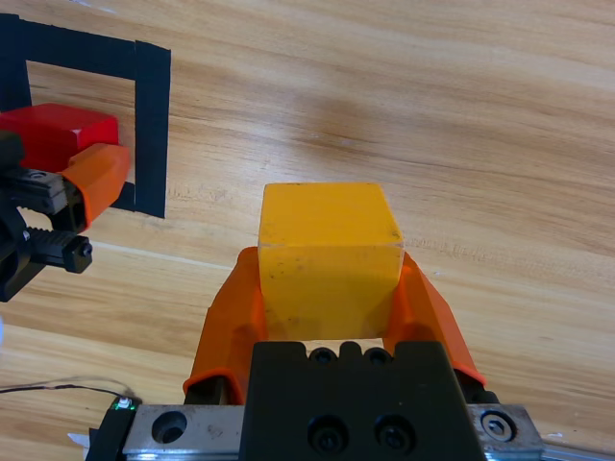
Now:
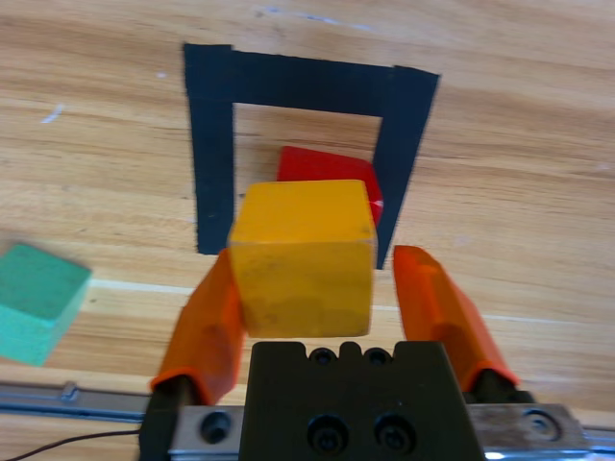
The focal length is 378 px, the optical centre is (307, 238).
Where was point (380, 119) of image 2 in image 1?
[133, 82]
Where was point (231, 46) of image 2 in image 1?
[18, 16]
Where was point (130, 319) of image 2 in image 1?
out of view
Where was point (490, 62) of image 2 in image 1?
[204, 43]
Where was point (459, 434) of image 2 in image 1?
on the gripper
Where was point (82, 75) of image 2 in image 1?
out of view
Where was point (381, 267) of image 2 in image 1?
[162, 215]
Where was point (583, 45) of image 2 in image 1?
[266, 35]
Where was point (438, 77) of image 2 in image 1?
[170, 52]
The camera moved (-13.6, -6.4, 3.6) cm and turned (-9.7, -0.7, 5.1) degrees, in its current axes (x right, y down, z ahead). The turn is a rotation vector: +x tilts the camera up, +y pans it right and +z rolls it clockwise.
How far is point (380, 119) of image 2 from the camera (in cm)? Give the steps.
Same point in image 1: (133, 82)
Lens distortion: small
With the camera's turn undone = (133, 82) rotated by (9.7, 0.7, -5.1) degrees = (107, 20)
Disparity in x = 107 - 380 = -273 px
Pixels from centre = 107 - 307 = -200 px
Depth = (focal length × move right - pixels from centre × move ahead) / disparity = (378 × (-13.6) - (-200) × 3.6) / (-273) = (-5140.8 - (-720)) / (-273) = -4420.8 / (-273) = 16.2 cm
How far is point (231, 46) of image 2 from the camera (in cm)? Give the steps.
Same point in image 1: (18, 16)
Lens distortion: small
With the camera's turn undone = (18, 16) rotated by (9.7, 0.7, -5.1) degrees = (-32, -46)
Disparity in x = -32 - 231 = -263 px
Pixels from centre = -32 - 307 = -339 px
Depth = (focal length × move right - pixels from centre × move ahead) / disparity = (378 × (-13.6) - (-339) × 3.6) / (-263) = (-5140.8 - (-1220.4)) / (-263) = -3920.4 / (-263) = 14.9 cm
